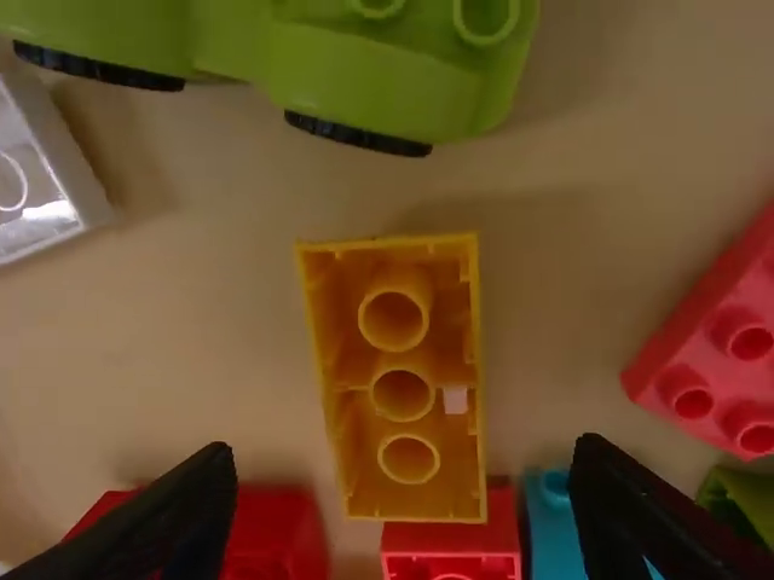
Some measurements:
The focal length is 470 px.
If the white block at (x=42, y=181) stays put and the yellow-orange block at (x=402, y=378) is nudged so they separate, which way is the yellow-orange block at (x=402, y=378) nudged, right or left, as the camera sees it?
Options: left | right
right
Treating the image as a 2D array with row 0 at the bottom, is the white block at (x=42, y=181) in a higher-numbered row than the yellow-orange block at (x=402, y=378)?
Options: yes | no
yes
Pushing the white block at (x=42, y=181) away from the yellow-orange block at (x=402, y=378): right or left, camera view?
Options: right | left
left
